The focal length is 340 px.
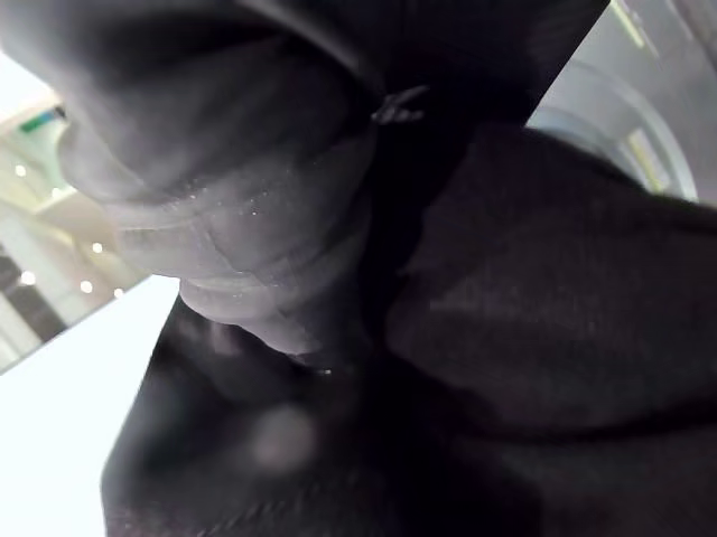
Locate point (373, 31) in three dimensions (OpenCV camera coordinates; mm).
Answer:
(5, -47, 64)

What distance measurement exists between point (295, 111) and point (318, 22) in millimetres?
15

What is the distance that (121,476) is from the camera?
0.081 meters

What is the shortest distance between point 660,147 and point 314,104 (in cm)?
62.3

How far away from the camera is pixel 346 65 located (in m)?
0.066

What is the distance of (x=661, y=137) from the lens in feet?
1.561

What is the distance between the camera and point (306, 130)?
0.222 feet

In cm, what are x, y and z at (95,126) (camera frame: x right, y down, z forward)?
(-5.4, -3.3, 7.2)

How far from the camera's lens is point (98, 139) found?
0.237ft

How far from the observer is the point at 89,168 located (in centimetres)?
7.1

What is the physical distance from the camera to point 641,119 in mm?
469

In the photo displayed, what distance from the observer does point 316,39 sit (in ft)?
0.194

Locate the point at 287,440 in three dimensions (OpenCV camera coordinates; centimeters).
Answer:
(-1.5, 3.7, 8.1)

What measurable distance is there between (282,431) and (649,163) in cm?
60.9

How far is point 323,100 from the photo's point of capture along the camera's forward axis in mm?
67
